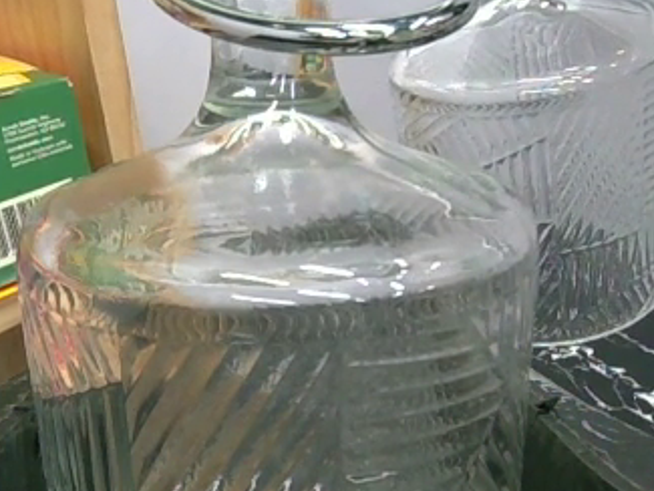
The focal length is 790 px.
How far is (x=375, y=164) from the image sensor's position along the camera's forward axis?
8.9 centimetres

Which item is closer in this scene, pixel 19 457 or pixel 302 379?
pixel 302 379

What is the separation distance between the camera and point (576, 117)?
0.18 m

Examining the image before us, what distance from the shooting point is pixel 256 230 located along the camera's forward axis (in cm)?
8.0

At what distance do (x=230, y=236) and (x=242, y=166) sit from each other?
0.035ft

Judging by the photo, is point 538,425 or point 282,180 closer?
point 282,180

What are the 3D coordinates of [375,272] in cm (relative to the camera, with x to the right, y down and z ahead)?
(0.5, 0.3, 7.8)

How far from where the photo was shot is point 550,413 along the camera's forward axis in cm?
10.9

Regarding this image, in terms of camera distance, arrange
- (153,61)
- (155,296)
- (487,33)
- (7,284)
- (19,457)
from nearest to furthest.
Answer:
1. (155,296)
2. (19,457)
3. (487,33)
4. (7,284)
5. (153,61)

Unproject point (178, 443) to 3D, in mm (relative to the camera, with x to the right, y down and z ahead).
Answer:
(-15, 20, 79)

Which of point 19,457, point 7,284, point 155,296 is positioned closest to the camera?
point 155,296

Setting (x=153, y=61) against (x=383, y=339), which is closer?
(x=383, y=339)

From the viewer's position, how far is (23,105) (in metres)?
0.26

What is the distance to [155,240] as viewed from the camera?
0.08m

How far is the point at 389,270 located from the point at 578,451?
1.49 inches

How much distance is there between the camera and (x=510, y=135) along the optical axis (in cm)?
18.2

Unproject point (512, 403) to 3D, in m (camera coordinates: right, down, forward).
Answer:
(0.023, 0.020, 0.097)

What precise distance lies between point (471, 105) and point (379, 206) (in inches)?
4.14

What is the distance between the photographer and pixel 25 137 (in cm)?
25.9

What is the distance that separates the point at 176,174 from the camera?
0.09 meters

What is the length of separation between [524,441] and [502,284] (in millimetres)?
40

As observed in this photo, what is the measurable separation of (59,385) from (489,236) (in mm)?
50

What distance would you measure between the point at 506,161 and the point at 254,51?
0.11 m
